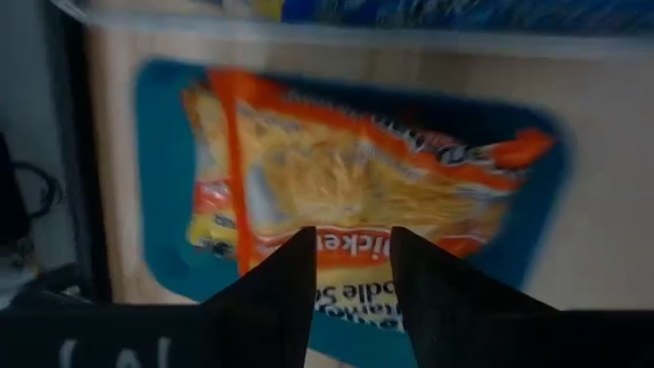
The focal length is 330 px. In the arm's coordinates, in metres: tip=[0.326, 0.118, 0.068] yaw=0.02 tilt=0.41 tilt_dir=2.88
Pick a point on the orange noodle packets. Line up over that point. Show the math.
Orange noodle packets: at (347, 174)
Going straight down, the gripper lands at: (370, 232)
Gap right in the image ≈ -0.009 m
Gap up in the image ≈ 0.021 m
Image right, in the arm's axes = (cos(yaw), sin(yaw)) = (cos(0.02), sin(0.02)) = (1.000, 0.020)
Image up, in the arm's axes = (-sin(yaw), cos(yaw)) = (-0.020, 1.000)
Move = gap right × image right + gap up × image up = -0.009 × (1.000, 0.020) + 0.021 × (-0.020, 1.000) = (-0.009, 0.021) m
Target = tip + move = (0.326, 0.118) + (-0.009, 0.021) = (0.317, 0.139) m
Length of the move = √((-0.009)² + 0.021²) = 0.023 m
Already lined up (within 0.02 m)? 0.023 ≥ 0.02, so no
